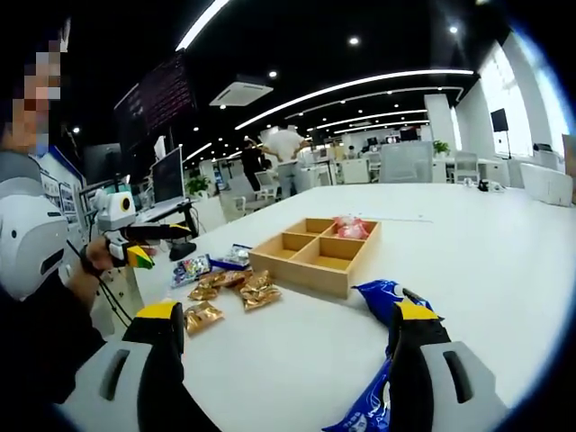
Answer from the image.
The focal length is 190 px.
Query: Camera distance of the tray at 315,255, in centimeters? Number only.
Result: 36.6
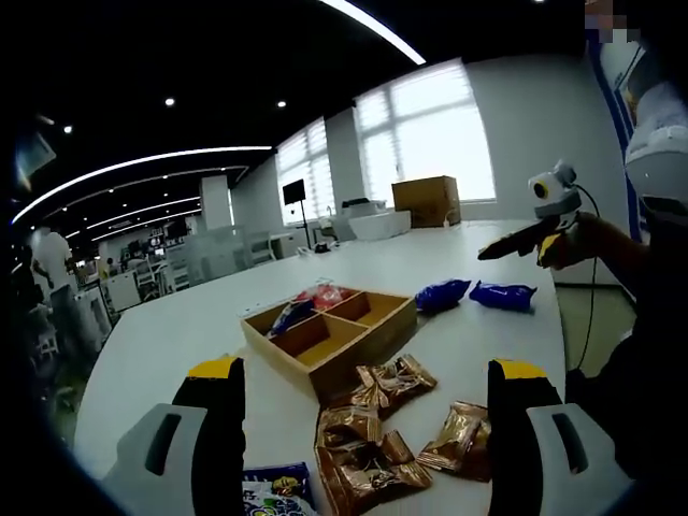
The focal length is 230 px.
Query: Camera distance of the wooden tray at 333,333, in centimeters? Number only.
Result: 32.8
